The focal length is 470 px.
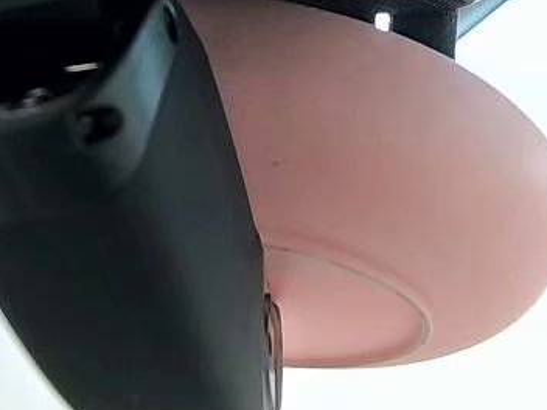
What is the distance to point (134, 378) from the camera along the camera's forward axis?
0.069 meters

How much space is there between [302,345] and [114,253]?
0.098 meters

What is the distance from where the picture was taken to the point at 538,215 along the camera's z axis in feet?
0.320

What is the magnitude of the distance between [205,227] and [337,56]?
38 millimetres

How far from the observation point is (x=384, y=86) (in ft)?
0.269

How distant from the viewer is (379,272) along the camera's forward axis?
0.322ft

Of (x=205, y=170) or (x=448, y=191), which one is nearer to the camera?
(x=205, y=170)

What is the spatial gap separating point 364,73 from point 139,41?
0.142ft

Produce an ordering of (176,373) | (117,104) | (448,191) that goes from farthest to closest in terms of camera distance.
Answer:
(448,191) > (176,373) > (117,104)

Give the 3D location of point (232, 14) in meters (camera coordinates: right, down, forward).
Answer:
(-0.007, -0.032, 0.076)

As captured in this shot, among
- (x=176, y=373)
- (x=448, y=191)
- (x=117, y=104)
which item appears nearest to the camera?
(x=117, y=104)

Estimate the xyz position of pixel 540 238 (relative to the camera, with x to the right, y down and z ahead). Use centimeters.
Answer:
(5.9, 0.7, 10.1)

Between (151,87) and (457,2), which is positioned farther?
(457,2)

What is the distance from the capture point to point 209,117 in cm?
6.7

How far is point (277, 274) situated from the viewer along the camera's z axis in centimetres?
10.7

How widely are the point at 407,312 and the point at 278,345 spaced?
0.100 feet

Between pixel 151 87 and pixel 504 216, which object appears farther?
pixel 504 216

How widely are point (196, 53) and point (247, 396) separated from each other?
5.4 centimetres

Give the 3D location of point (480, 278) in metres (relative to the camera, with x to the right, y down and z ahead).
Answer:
(0.046, 0.016, 0.103)

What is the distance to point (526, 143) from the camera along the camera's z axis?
9.1 centimetres

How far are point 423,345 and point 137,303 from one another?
0.273 feet

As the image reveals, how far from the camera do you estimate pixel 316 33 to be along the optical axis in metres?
0.078

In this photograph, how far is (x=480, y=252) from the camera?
99 mm
